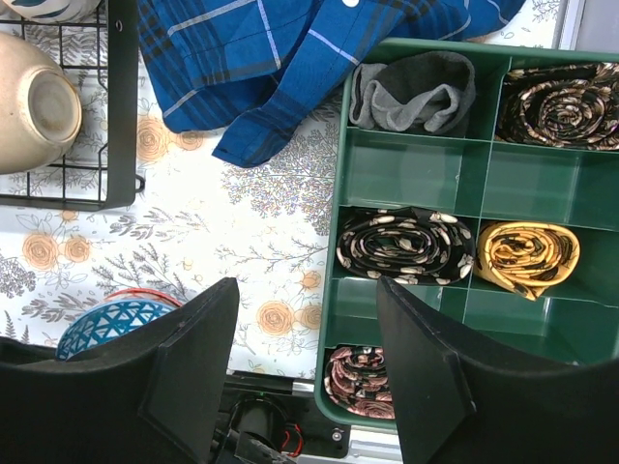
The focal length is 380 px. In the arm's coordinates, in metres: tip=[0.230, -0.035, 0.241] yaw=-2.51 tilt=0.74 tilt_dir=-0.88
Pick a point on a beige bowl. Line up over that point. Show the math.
Beige bowl: pixel (40, 101)
Going straight down, the gripper lands at: (322, 224)
Error right in the picture ≈ -0.216 m
Error up in the picture ≈ 0.103 m
Picture right, in the arm's axes = (cos(yaw), sin(yaw)) = (cos(-2.51), sin(-2.51)) = (-0.807, -0.590)
Picture up, in the arm's axes = (-sin(yaw), cos(yaw)) = (0.590, -0.807)
Move = error right × picture right + error up × picture up = -0.216 × (-0.807, -0.590) + 0.103 × (0.590, -0.807) = (0.235, 0.044) m
Target = tip + move = (0.230, -0.035) + (0.235, 0.044) = (0.465, 0.009) m
Distance to move = √(0.235² + 0.044²) = 0.239 m
Already lined up (within 0.02 m)? 0.239 ≥ 0.02, so no
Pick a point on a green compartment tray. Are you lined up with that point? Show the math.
Green compartment tray: pixel (480, 179)
Going straight down, the gripper lands at: (322, 224)
Error right in the picture ≈ 0.128 m
Error up in the picture ≈ 0.044 m
Picture right, in the arm's axes = (cos(yaw), sin(yaw)) = (cos(-2.51), sin(-2.51)) = (-0.807, -0.590)
Picture up, in the arm's axes = (-sin(yaw), cos(yaw)) = (0.590, -0.807)
Move = error right × picture right + error up × picture up = 0.128 × (-0.807, -0.590) + 0.044 × (0.590, -0.807) = (-0.077, -0.111) m
Target = tip + move = (0.230, -0.035) + (-0.077, -0.111) = (0.153, -0.146) m
Distance to move = √((-0.077)² + (-0.111)²) = 0.135 m
Lined up (within 0.02 m)? 0.135 ≥ 0.02, so no
